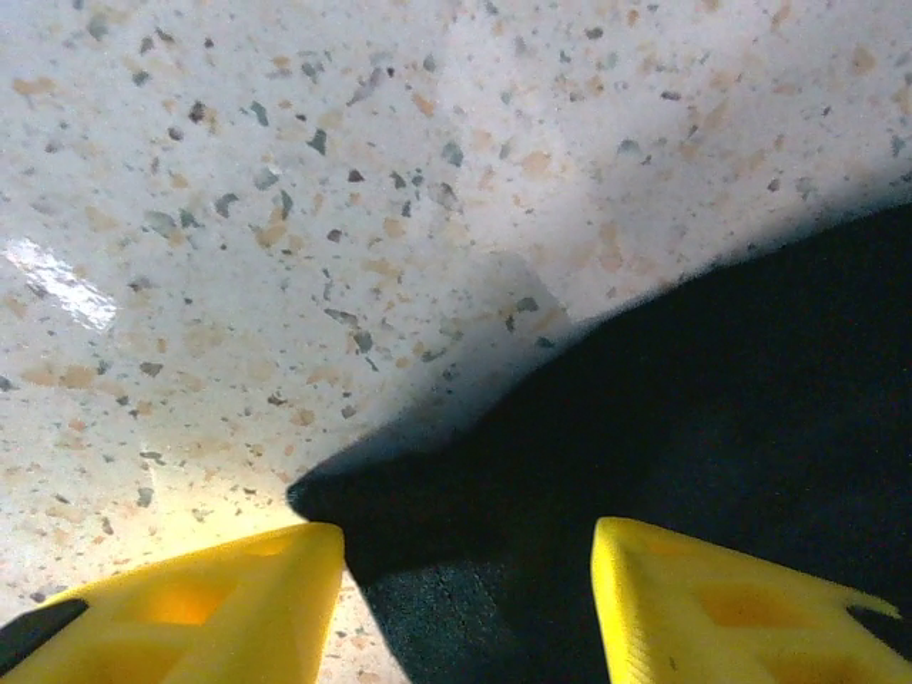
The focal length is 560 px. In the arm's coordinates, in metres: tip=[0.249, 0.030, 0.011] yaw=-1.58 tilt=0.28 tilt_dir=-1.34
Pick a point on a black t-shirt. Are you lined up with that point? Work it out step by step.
Black t-shirt: at (684, 413)
Spot straight below the gripper: (463, 545)
Gap right in the image ~ 0.039 m
Gap up in the image ~ 0.019 m
Image right, in the arm's axes = (cos(yaw), sin(yaw)) = (cos(-1.58), sin(-1.58)) = (-0.009, -1.000)
Image up, in the arm's axes = (-sin(yaw), cos(yaw)) = (1.000, -0.009)
Move = gap right * image right + gap up * image up = 0.039 * (-0.009, -1.000) + 0.019 * (1.000, -0.009) = (0.019, -0.039) m
New position = tip + move = (0.249, 0.030) + (0.019, -0.039) = (0.268, -0.009) m
Length of the move = sqrt(0.019**2 + (-0.039)**2) = 0.043 m
Lined up (within 0.02 m)? 0.043 >= 0.02, so no
